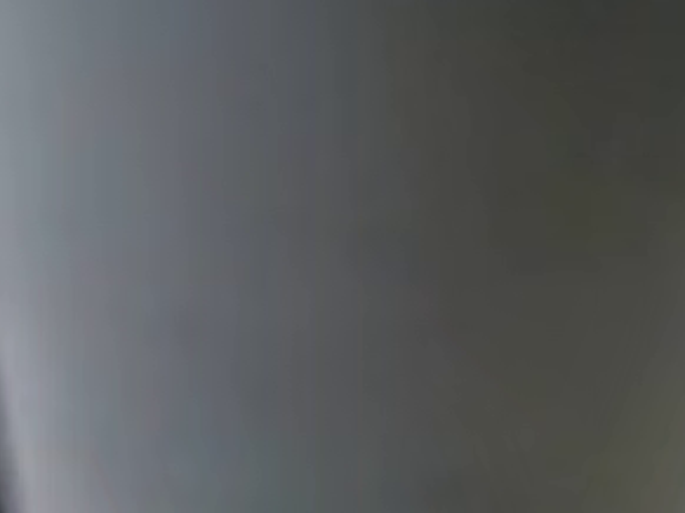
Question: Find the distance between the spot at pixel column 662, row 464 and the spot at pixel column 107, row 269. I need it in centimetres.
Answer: 3.2

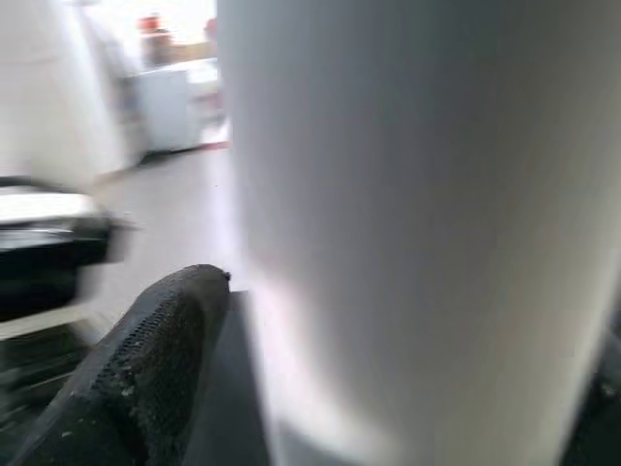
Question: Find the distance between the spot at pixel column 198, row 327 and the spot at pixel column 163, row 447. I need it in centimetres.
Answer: 2.1

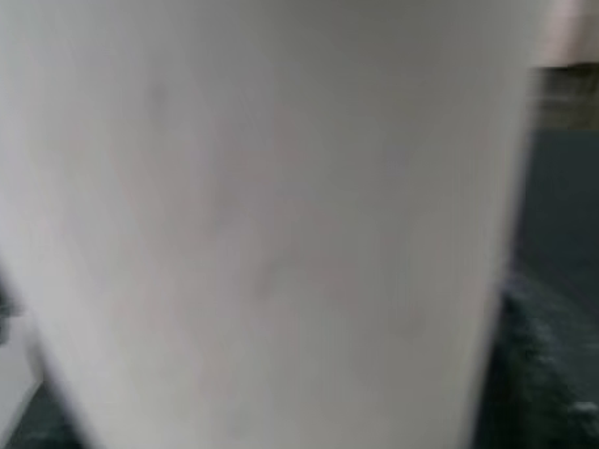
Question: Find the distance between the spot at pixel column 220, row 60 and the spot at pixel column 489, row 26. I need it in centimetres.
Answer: 2.4

